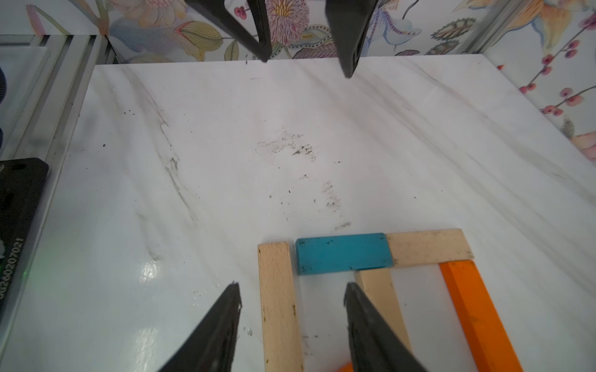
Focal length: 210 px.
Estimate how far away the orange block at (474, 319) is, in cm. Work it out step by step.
Actual size ≈ 3.3 cm
Opposite edges: (462, 325), (496, 310)
Size in the image = sqrt((496 - 462)^2 + (325 - 310)^2) = 37 px
Depth = focal length * actual size / size in the image = 210 * 3.3 / 37 = 18.7 cm
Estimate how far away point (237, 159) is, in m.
0.24
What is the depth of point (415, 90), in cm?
35.2
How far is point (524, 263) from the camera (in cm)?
23.0
